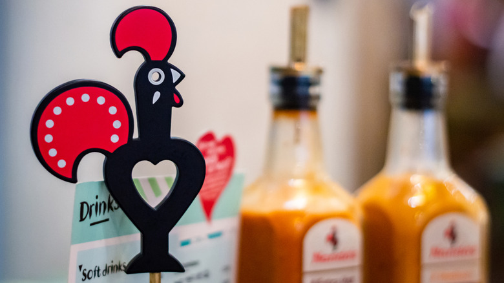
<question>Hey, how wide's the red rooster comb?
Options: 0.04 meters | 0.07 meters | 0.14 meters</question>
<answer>0.04 meters</answer>
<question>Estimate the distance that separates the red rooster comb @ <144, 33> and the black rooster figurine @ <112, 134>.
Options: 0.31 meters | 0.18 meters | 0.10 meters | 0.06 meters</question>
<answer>0.06 meters</answer>
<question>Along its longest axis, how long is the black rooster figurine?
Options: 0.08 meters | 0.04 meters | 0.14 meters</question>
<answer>0.14 meters</answer>
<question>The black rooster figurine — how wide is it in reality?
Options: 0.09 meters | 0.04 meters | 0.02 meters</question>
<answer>0.09 meters</answer>
